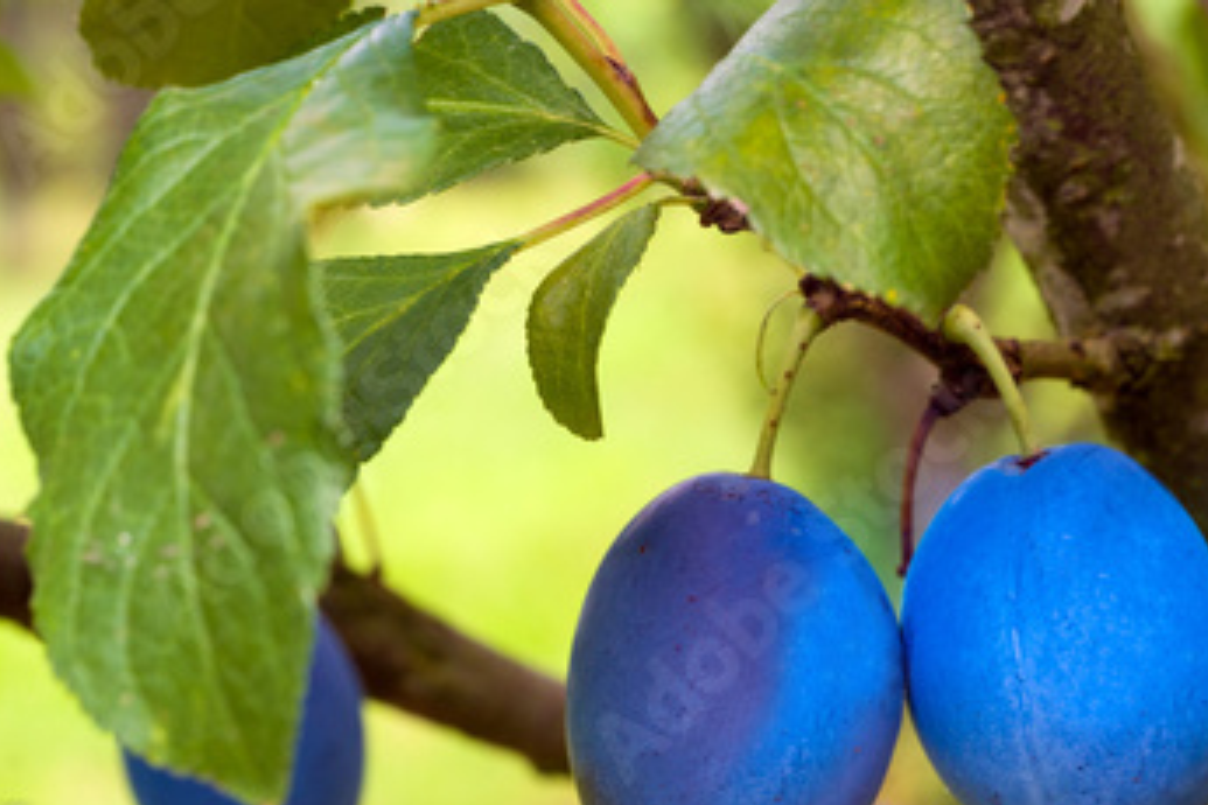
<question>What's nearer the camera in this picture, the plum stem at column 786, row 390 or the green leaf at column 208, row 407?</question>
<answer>The green leaf.</answer>
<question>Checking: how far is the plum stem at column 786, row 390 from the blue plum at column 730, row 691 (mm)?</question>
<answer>31 millimetres.</answer>
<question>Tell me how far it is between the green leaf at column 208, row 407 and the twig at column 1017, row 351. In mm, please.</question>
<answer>91 millimetres.</answer>
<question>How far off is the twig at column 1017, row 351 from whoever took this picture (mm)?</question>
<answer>288 millimetres.</answer>
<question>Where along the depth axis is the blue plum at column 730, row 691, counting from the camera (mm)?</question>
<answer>284 millimetres.</answer>
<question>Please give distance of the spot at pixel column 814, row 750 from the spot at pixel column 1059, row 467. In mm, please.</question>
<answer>40 millimetres.</answer>
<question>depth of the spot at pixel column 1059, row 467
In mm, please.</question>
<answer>290 millimetres.</answer>
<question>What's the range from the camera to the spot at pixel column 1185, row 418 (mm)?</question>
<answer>316 millimetres.</answer>
